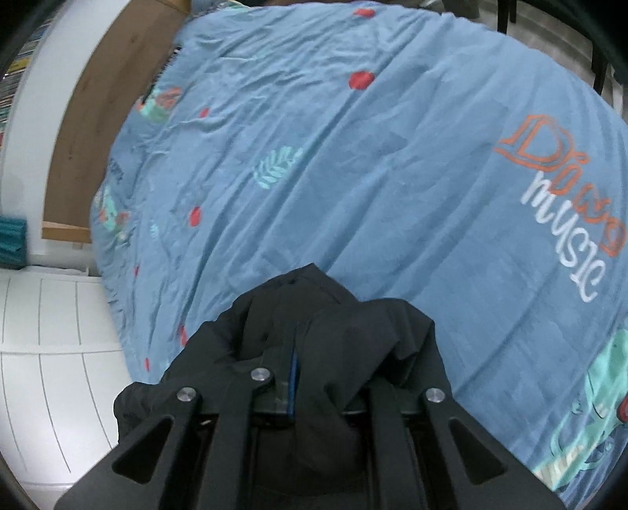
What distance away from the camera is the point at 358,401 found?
72 millimetres

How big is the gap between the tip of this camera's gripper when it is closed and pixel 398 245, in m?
0.123

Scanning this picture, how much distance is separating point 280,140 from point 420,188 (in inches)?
7.89

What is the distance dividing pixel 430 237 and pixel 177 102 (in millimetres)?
853

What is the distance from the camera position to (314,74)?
0.902ft

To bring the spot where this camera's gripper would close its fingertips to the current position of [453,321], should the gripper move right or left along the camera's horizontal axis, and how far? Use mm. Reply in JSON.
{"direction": "right", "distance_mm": 119}

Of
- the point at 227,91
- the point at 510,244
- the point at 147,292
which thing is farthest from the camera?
the point at 147,292

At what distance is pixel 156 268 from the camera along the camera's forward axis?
51.7cm

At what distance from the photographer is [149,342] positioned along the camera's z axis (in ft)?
1.760

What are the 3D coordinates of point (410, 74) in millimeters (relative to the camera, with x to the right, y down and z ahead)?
(116, -221, 195)

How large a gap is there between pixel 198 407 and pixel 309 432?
36 mm

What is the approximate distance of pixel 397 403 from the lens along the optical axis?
6.4 centimetres

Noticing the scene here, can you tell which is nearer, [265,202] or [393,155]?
[393,155]

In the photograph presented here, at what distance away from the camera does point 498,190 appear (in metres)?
0.152

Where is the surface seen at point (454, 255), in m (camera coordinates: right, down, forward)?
(0.121, -0.008, 0.176)

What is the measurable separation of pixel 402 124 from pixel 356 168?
72mm

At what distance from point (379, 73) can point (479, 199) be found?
197 millimetres

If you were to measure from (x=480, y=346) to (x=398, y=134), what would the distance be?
214 millimetres

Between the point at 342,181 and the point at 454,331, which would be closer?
the point at 454,331

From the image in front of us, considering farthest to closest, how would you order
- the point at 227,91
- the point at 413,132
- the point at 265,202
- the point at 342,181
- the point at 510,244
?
the point at 227,91, the point at 265,202, the point at 342,181, the point at 413,132, the point at 510,244

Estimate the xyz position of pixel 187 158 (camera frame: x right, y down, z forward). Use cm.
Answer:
(-27.9, -24.2, 45.8)

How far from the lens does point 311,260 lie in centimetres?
26.0

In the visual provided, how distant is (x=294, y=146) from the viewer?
0.282 metres

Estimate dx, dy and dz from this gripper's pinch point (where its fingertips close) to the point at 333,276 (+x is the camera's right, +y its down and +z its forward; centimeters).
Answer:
(2.2, -2.5, 11.5)

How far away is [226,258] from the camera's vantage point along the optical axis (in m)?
0.335

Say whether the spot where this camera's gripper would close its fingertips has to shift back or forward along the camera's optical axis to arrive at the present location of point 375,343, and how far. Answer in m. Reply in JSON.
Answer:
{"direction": "back", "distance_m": 0.045}

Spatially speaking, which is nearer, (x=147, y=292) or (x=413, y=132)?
(x=413, y=132)
